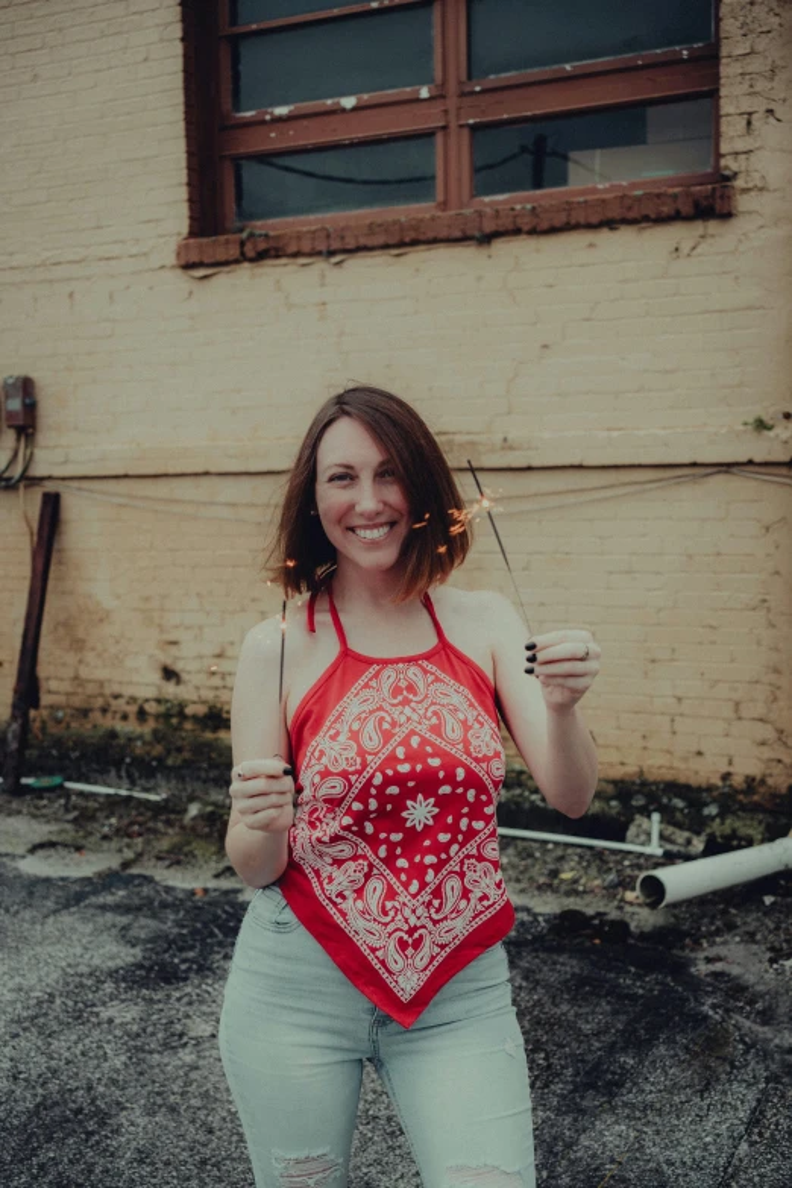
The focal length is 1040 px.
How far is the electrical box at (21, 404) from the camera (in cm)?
659.4
